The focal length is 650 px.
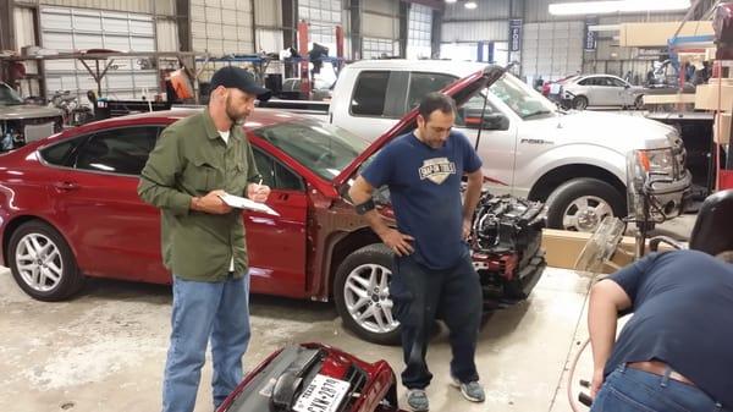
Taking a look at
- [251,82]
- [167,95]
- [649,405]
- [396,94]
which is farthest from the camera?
[167,95]

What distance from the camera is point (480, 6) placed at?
117 ft

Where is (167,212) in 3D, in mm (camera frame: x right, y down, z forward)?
(-905, 28, 2951)

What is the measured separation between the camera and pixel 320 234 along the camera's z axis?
14.1 feet

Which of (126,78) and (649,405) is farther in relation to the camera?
(126,78)

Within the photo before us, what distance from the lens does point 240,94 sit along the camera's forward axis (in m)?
2.85

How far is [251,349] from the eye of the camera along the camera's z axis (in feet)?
14.2

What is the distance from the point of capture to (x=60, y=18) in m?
17.1

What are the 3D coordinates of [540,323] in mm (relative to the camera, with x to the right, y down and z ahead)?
(1243, 837, 4621)

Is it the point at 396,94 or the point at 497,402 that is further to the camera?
the point at 396,94

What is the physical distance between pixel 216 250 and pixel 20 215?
2.90 meters

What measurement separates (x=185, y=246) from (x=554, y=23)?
33913 millimetres

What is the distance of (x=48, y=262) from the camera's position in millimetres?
5074

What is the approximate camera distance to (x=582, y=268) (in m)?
5.39

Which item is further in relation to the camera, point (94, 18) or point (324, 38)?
point (324, 38)

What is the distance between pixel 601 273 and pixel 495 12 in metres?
32.3

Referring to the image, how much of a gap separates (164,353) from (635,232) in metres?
4.08

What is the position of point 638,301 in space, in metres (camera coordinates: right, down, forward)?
(0.81, 0.29, 1.94)

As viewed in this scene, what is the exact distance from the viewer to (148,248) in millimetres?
4691

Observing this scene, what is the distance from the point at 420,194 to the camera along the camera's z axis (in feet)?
10.6

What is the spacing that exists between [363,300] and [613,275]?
2.40 metres

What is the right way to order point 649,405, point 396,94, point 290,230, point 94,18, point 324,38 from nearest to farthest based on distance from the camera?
point 649,405, point 290,230, point 396,94, point 94,18, point 324,38

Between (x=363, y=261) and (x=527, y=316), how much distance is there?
1.39m
